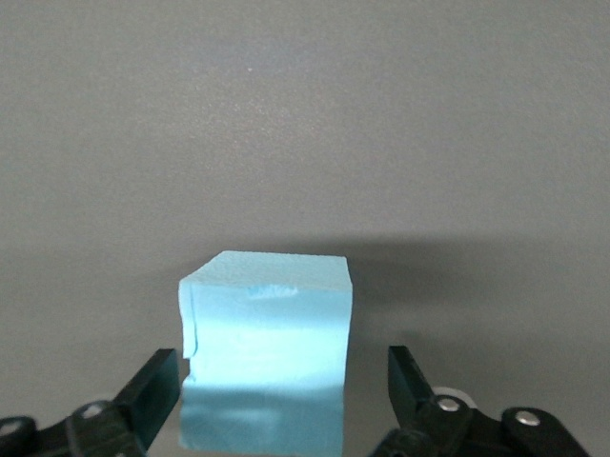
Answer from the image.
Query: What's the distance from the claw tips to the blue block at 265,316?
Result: Approx. 6.2 cm.
